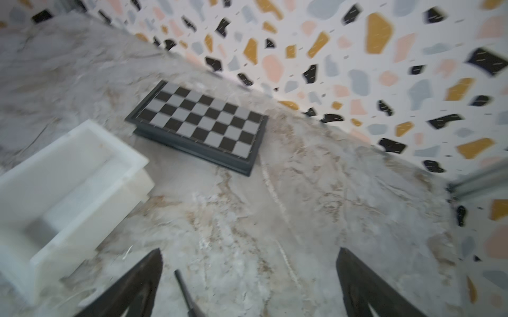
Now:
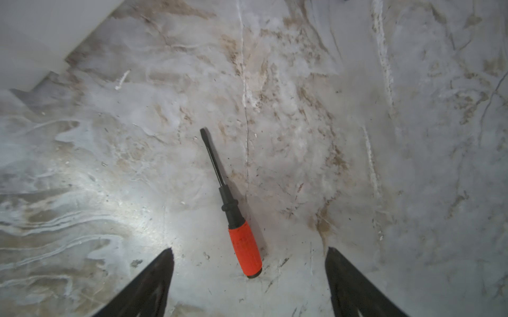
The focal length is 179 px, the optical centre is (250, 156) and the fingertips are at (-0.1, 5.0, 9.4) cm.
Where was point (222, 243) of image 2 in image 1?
out of view
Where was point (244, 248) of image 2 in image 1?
out of view
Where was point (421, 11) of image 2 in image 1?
[288, 171]
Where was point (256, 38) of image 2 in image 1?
[204, 207]
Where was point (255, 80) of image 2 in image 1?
[206, 230]
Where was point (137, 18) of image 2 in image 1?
[139, 214]
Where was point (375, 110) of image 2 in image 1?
[280, 228]
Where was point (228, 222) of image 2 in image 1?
out of view
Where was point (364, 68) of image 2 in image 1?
[267, 206]
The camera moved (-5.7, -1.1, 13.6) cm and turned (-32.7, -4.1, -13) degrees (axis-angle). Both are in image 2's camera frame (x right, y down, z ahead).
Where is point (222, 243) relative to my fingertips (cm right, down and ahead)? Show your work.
Same point in image 1: out of view, so can't triangulate
Depth ≈ 15.9 cm
Right of the camera ≈ -2.5 cm
Down from the camera ≈ 7.3 cm
From the fingertips = (right, down, depth) − fingertips = (-2.5, 7.3, 15.9) − (-0.1, 5.0, 9.4) = (-2.4, 2.3, 6.5) cm
If I closed now, would that point be between the fingertips? no
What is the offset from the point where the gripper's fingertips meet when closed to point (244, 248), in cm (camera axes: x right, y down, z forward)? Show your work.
Same point in image 1: out of view, so can't triangulate
Depth ≈ 14.3 cm
Right of the camera ≈ -0.5 cm
Down from the camera ≈ 6.9 cm
From the fingertips = (right, down, depth) − fingertips = (-0.5, 6.9, 14.3) − (-0.1, 5.0, 9.4) = (-0.4, 1.9, 4.9) cm
If I closed now, would that point be between the fingertips? no
